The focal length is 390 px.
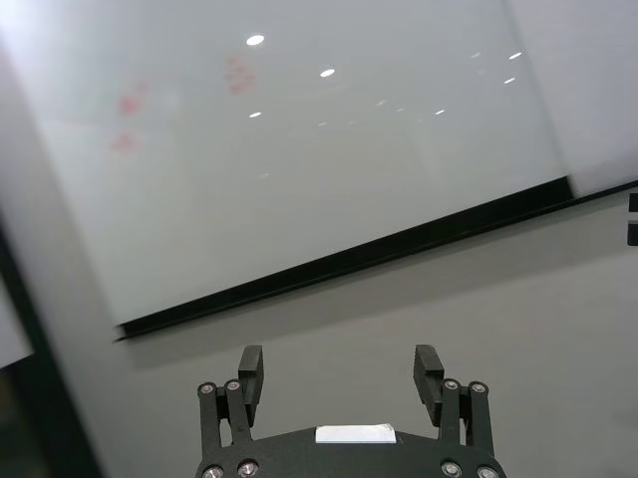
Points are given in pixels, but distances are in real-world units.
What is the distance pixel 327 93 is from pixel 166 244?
68.8cm

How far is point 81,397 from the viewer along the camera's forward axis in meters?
1.507

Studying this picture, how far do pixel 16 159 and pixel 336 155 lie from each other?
121.1cm

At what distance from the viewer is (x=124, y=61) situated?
1216mm

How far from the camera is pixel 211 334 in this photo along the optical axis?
4.174ft

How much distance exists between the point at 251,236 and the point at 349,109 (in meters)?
0.454

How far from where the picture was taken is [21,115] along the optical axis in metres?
1.378

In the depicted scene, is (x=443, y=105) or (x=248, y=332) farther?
(x=248, y=332)

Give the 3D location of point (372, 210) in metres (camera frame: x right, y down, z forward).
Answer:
(0.153, -0.086, 1.035)

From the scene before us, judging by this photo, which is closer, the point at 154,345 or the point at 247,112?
the point at 247,112

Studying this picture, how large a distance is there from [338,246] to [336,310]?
0.185 metres

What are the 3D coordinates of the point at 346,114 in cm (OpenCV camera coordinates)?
(8.4, -33.9, 102.5)

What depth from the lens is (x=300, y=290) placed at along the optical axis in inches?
45.15

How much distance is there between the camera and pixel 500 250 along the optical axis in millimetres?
956

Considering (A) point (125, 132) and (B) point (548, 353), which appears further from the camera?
(A) point (125, 132)

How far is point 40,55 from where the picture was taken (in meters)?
1.313

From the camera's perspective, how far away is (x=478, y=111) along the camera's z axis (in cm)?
93.1

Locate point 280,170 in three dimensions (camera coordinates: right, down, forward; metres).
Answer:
(-0.094, -0.202, 1.093)

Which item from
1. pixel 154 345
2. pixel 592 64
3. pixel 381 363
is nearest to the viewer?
pixel 592 64

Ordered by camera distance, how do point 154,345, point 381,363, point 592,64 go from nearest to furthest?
point 592,64
point 381,363
point 154,345

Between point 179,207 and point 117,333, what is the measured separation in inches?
21.70

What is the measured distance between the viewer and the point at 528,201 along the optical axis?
0.921m

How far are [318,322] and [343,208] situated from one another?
342 mm
